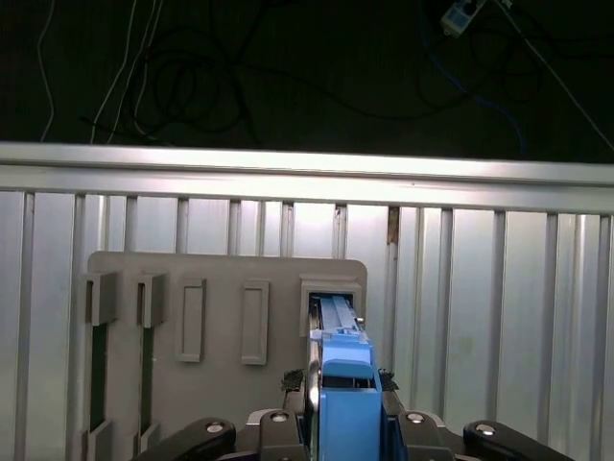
estimated 3D distance, the point at (x=186, y=397) to the point at (x=433, y=272):
20.5 cm
estimated 3D distance, the point at (x=17, y=435) to the point at (x=210, y=306):
18.2 cm
estimated 3D distance, the point at (x=104, y=314) to the point at (x=81, y=407):
8.7 cm
the point at (x=392, y=131) camera range:
110.1 cm
depth reading for the point at (x=210, y=306):
27.5 cm
depth at the point at (x=81, y=407):
28.6 cm
the point at (x=104, y=314) depth value:
26.1 cm
the point at (x=433, y=272) distance to camera:
28.5 cm
